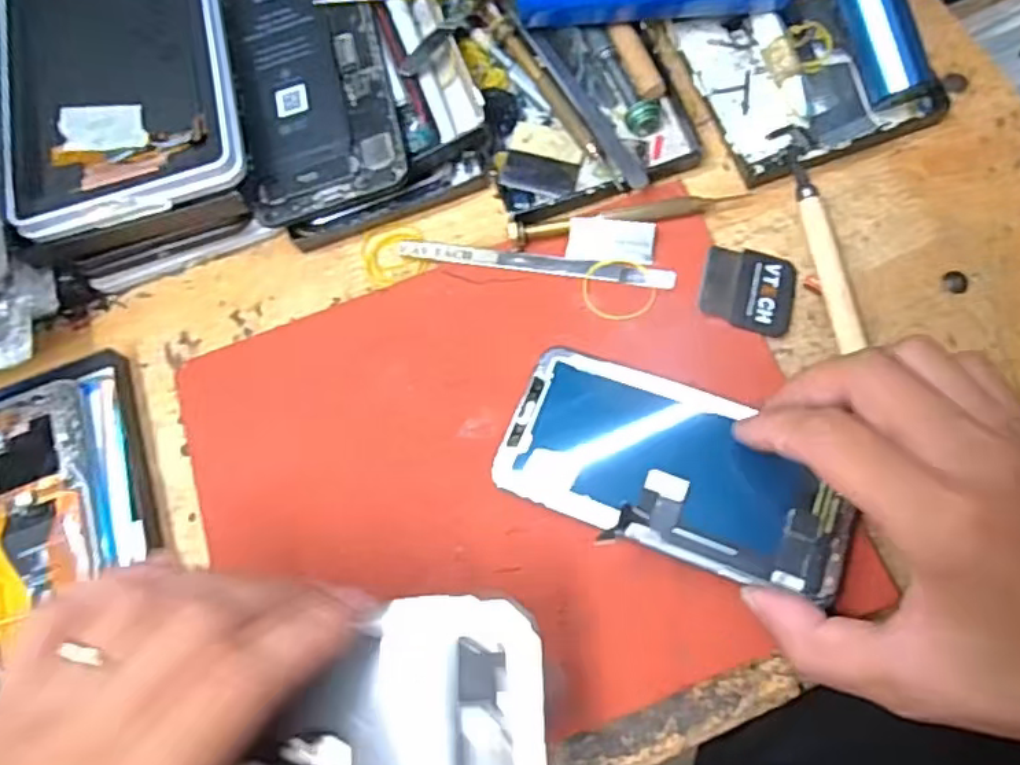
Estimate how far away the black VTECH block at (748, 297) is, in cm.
34.8
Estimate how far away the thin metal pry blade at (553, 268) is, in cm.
36.2
